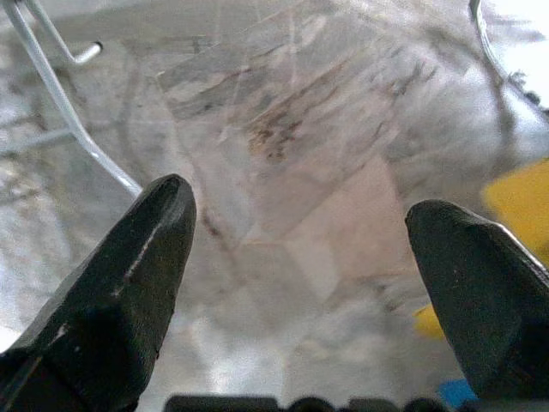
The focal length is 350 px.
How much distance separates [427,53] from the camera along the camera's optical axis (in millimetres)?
1168

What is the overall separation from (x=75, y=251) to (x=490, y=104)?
4.041 feet

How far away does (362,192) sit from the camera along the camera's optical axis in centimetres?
88.4

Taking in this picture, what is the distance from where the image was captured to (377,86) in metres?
1.062

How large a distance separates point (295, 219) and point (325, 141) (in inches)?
9.85

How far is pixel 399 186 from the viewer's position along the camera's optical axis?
0.906 m

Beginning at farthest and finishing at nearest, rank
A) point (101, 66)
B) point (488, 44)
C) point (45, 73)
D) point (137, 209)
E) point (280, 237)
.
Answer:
point (488, 44), point (101, 66), point (280, 237), point (45, 73), point (137, 209)

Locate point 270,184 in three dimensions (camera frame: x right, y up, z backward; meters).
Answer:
(-0.008, 0.041, -0.861)

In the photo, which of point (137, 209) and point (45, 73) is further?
point (45, 73)

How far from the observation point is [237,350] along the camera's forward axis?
0.679m

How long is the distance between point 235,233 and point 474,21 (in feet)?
3.795

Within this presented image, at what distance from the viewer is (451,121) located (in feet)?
3.388

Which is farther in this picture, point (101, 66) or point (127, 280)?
point (101, 66)

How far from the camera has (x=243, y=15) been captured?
1.140 meters

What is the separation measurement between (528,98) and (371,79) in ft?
1.684

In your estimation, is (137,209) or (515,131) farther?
(515,131)

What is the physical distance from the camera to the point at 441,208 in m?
0.091

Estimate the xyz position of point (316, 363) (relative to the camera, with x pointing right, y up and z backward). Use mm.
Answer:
(84, -321, -686)

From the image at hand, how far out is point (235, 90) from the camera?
0.982 meters

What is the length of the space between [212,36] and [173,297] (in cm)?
113.8

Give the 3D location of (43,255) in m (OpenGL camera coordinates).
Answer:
(-0.485, -0.114, -0.729)

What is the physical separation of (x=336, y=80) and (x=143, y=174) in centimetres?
62.6

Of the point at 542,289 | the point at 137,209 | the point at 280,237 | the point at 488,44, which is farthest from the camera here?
the point at 488,44
